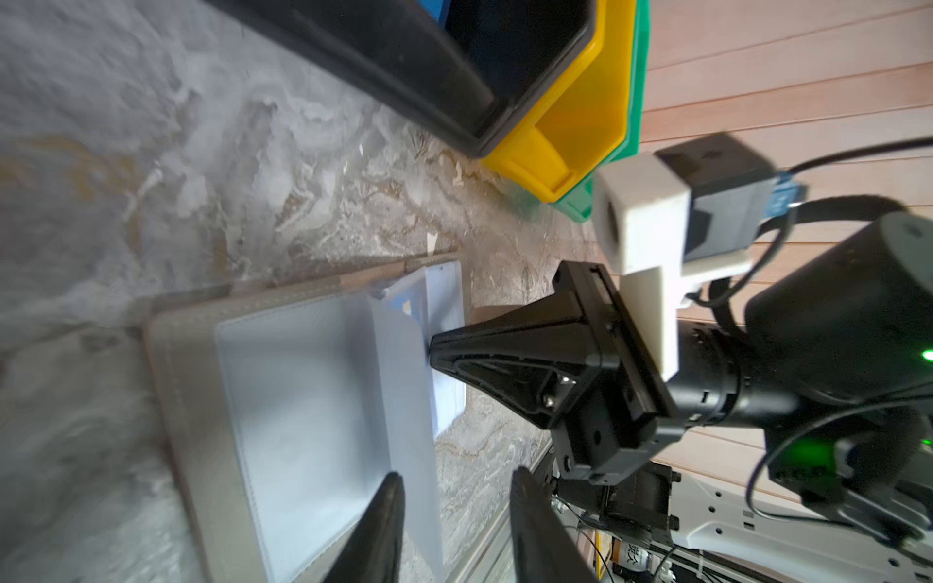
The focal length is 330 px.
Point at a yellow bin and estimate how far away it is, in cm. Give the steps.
Pixel: (584, 98)
Edges: (526, 188), (634, 37)
Size in pixels = √((634 − 526)² + (188 − 37)²) = 186 px
Real size ≈ 12.6 cm
Distance from the camera = focal length × real size ÷ size in pixels = 330 × 12.6 ÷ 186 = 22.4 cm
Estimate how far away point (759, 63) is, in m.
0.56
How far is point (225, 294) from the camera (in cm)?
10.0
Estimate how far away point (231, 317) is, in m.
0.10
